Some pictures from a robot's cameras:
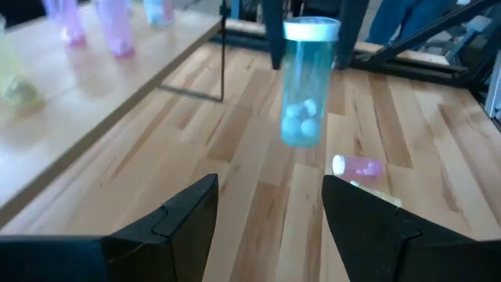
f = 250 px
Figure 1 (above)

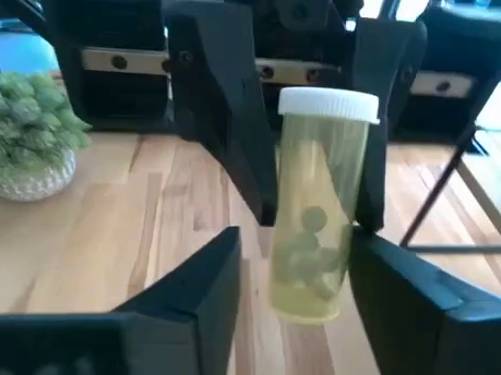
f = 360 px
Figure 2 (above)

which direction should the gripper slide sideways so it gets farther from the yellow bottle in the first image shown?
Right

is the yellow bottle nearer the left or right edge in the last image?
Right

